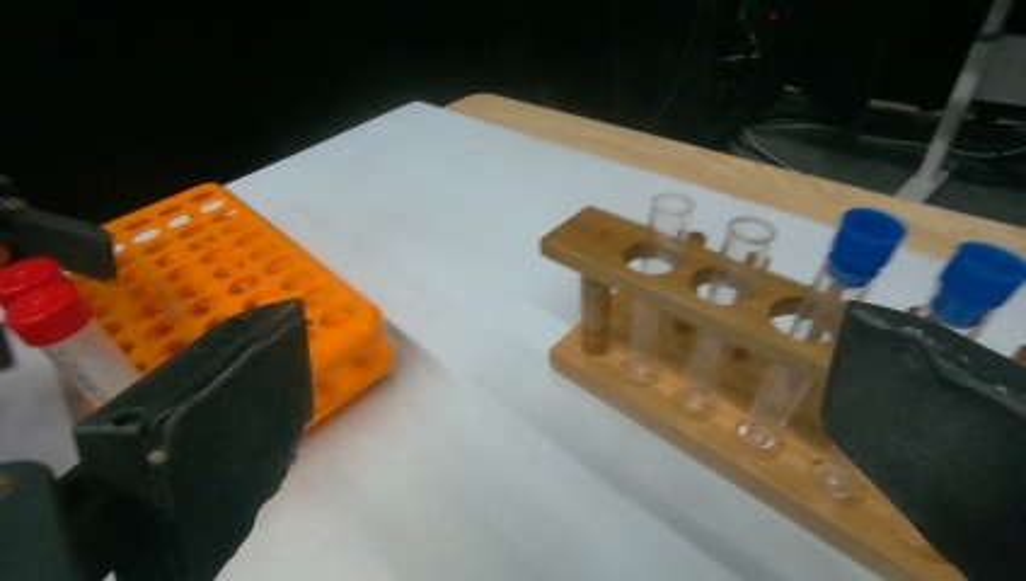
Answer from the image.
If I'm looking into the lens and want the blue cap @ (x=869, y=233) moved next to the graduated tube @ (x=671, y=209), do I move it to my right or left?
right

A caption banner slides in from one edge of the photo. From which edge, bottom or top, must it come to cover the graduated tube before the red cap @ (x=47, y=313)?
top

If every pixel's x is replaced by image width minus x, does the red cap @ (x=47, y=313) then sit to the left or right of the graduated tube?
right

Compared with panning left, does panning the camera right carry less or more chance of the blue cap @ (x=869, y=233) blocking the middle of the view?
more

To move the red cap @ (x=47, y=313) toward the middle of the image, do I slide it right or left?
right

